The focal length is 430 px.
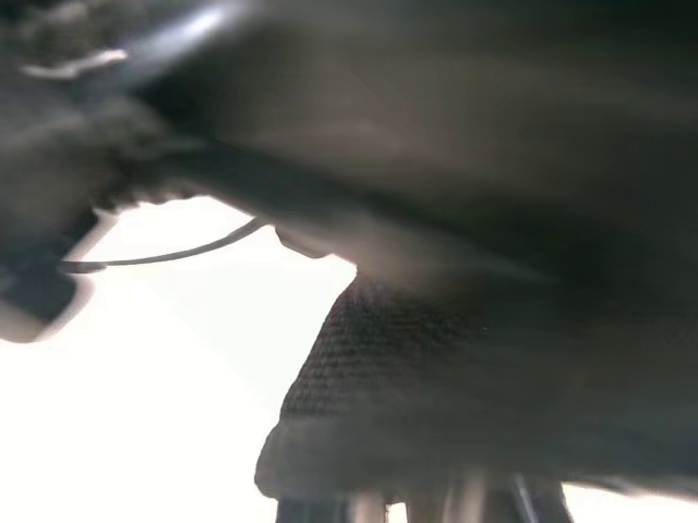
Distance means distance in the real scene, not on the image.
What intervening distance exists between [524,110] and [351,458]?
0.11m

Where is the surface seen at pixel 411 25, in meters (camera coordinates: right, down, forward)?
(0.022, -0.075, 0.136)

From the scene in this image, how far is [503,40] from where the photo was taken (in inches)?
5.06

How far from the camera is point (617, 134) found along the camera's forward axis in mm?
116

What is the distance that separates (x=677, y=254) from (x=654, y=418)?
3.4 centimetres

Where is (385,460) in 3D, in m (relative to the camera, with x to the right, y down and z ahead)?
(0.008, 0.037, 0.079)

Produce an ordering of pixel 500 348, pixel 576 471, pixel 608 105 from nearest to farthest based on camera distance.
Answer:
1. pixel 576 471
2. pixel 500 348
3. pixel 608 105

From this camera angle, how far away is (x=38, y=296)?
0.379ft

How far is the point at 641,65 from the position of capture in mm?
91

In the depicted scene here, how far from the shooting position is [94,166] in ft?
0.46

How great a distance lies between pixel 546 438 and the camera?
0.255 ft

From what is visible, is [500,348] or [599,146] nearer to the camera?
[500,348]

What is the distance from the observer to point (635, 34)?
0.08 m

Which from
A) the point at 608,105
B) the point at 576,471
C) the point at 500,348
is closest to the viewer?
the point at 576,471

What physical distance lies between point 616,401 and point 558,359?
0.043ft

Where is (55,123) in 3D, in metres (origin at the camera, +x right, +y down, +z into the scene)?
(-0.101, -0.048, 0.148)

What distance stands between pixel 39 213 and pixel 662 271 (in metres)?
0.14

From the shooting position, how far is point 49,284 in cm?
12.0

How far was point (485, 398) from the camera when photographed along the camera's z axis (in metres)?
0.07

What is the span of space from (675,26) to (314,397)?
3.43 inches

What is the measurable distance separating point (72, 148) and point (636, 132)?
17.5 cm

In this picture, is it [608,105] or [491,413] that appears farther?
[608,105]

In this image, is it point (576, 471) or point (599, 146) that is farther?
point (599, 146)
